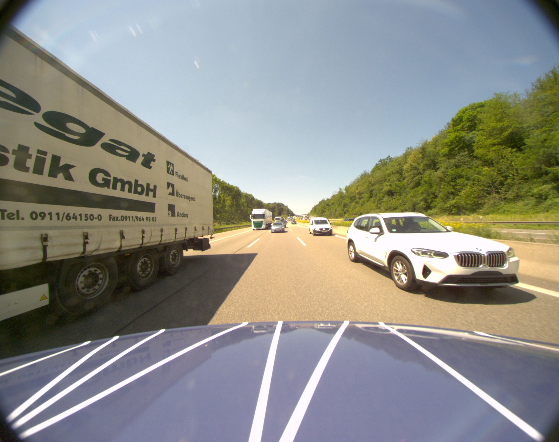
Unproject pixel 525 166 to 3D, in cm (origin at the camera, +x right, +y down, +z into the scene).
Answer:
(3401, -779, 2724)

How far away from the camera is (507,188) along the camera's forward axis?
3101cm

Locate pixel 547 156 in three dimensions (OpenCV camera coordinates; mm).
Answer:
(34738, -8623, 25507)

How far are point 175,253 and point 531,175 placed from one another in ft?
146

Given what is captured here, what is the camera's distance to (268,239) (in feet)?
56.9

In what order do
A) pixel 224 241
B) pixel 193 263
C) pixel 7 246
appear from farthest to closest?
1. pixel 224 241
2. pixel 193 263
3. pixel 7 246

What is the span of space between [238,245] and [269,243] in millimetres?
2248

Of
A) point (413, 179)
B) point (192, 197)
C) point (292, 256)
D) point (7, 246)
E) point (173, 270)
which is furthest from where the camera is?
point (413, 179)

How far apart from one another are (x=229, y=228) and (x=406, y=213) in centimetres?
4494

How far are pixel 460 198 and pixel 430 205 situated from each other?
38.7 feet

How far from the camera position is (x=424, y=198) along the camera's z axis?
45902 millimetres

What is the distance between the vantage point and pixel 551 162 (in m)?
27.4

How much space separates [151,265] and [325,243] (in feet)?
33.6

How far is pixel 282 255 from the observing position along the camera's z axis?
937 cm

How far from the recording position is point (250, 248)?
470 inches

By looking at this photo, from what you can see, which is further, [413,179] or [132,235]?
[413,179]

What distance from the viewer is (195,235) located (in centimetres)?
726

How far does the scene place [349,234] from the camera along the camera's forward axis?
7255mm

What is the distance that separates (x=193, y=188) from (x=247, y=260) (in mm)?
3609

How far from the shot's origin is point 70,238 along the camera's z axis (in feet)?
9.81

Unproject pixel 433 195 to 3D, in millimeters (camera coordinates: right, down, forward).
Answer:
(37848, -6924, 48535)

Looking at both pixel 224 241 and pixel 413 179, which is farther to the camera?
pixel 413 179

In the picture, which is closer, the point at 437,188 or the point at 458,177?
the point at 458,177
